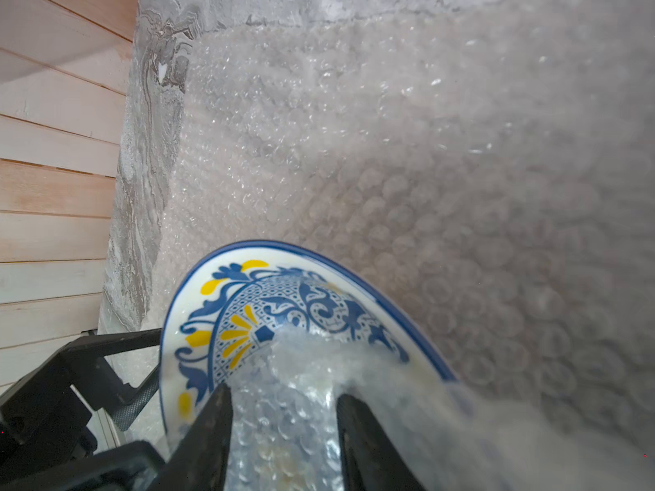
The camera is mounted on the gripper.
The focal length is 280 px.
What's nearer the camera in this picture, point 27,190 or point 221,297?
point 221,297
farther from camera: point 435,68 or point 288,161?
point 288,161
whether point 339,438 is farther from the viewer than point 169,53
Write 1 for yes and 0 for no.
0
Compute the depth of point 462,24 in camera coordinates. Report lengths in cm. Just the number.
10.7
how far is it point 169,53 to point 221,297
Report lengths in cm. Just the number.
25.6
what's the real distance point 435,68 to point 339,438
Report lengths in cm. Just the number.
12.8
